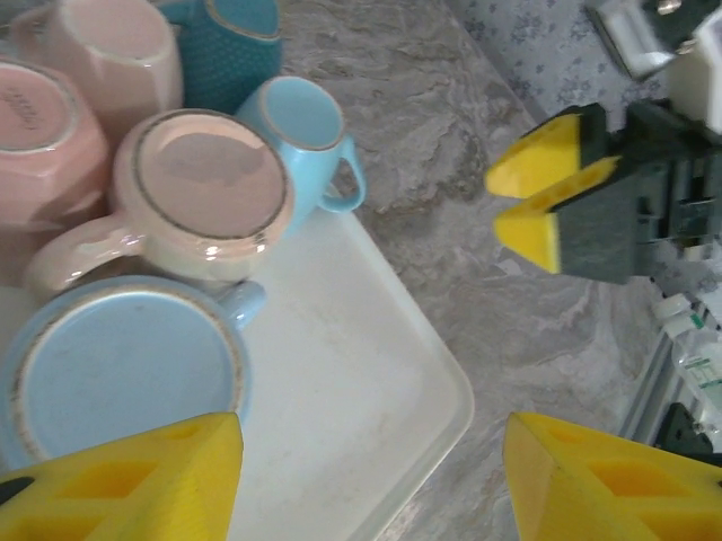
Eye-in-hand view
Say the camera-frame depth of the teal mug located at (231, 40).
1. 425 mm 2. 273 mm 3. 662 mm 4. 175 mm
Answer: 2
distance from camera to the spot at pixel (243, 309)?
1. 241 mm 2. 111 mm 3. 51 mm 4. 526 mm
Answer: 1
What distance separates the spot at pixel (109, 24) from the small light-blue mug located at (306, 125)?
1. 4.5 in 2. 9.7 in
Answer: 1
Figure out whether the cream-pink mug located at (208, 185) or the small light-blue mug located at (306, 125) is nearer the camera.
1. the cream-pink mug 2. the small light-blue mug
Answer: 1
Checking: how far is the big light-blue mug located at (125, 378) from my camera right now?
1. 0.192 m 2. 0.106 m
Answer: 1
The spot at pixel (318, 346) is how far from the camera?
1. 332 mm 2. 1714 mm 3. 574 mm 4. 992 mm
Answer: 1
